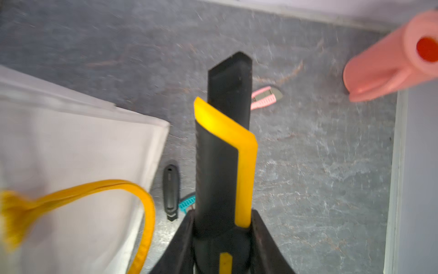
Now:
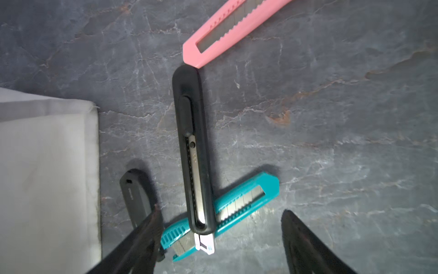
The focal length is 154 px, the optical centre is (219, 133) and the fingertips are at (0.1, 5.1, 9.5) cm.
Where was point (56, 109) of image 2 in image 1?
[154, 122]
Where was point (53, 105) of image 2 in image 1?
[152, 120]
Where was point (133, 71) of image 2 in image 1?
[183, 116]
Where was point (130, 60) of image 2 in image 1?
[182, 111]
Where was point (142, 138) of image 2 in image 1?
[179, 149]
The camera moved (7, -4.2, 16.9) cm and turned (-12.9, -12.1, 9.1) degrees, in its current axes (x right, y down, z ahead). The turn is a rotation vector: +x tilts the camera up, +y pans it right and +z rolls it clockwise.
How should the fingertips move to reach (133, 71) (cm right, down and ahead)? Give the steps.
In image 1: (183, 116)
Lens distortion: small
Without the rotation = (183, 116) rotated by (12.9, 12.1, -9.1) degrees = (210, 84)
Parallax in x = 210 - 133 = 77 px
Pixels from centre = 210 - 219 = -9 px
Depth = (focal length * move right - pixels from centre * move ahead) / parallax = (154 * 7 - (-9) * 16.9) / 77 = (1078 - (-152.1)) / 77 = 1230.1 / 77 = 16.0 cm
Right of the camera: about -9.0 cm
Down from the camera: about -6.1 cm
From the fingertips = (right, down, depth) - fingertips = (-9.0, -6.1, 16.0) - (0.1, 5.1, 9.5) = (-9.1, -11.2, 6.5) cm
If I closed now, would that point be between the fingertips? no
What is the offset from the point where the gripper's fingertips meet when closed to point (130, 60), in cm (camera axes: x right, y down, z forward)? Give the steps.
In image 1: (182, 111)
Lens distortion: small
Without the rotation = (182, 111) rotated by (12.9, 12.1, -9.1) degrees = (208, 79)
Parallax in x = 208 - 130 = 78 px
Pixels from centre = 208 - 219 = -11 px
Depth = (focal length * move right - pixels from centre * move ahead) / parallax = (154 * 7 - (-11) * 16.9) / 78 = (1078 - (-185.9)) / 78 = 1263.9 / 78 = 16.2 cm
Right of the camera: about -9.4 cm
Down from the camera: about -7.2 cm
From the fingertips = (right, down, depth) - fingertips = (-9.4, -7.2, 16.2) - (0.1, 5.1, 9.5) = (-9.5, -12.3, 6.7) cm
If I closed now, would that point be between the fingertips? no
